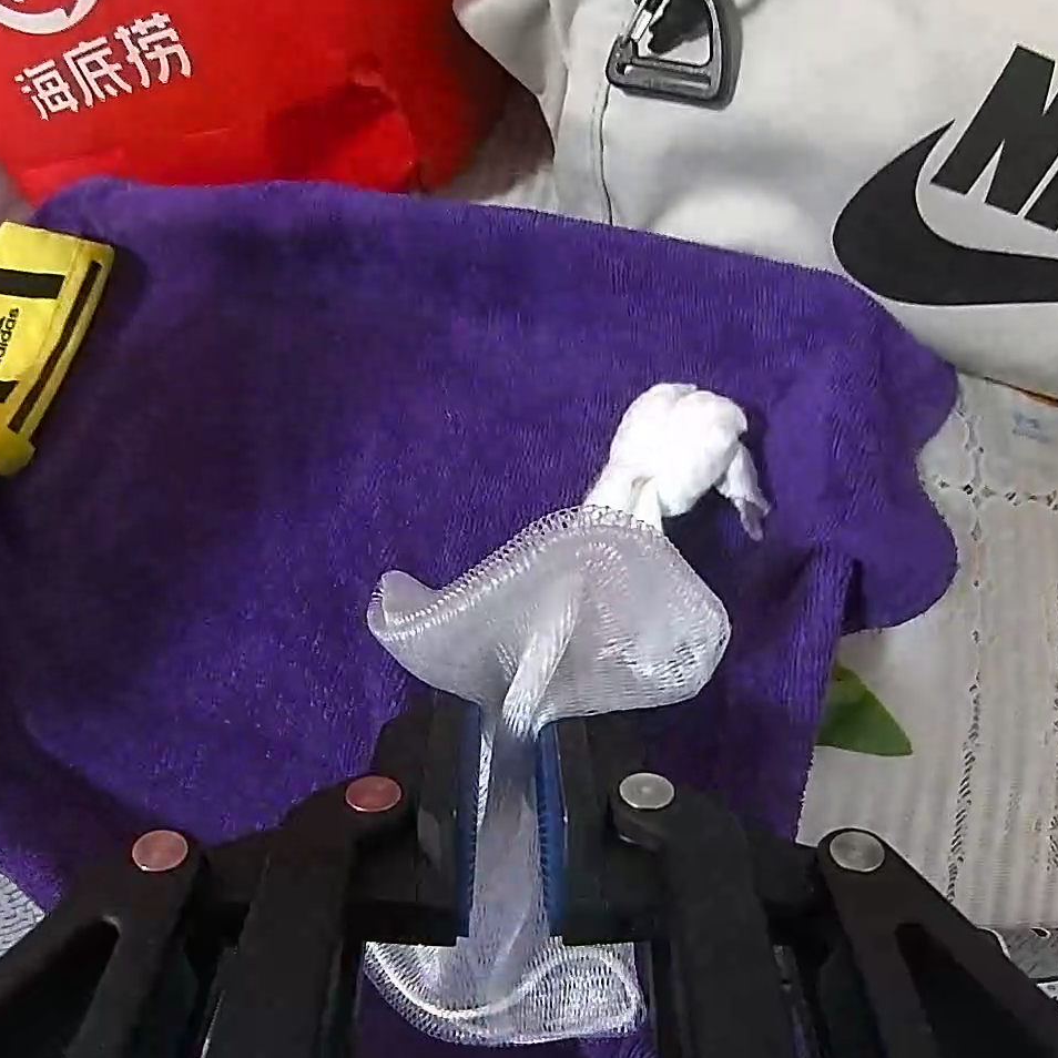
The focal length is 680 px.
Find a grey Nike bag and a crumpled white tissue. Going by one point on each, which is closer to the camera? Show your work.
Grey Nike bag: at (985, 98), depth ≈ 10.7 cm
Crumpled white tissue: at (681, 446), depth ≈ 14.5 cm
Depths: 10.7 < 14.5
Closer: grey Nike bag
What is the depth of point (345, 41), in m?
0.170
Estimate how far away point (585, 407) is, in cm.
17.6
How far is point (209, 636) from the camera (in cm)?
16.6
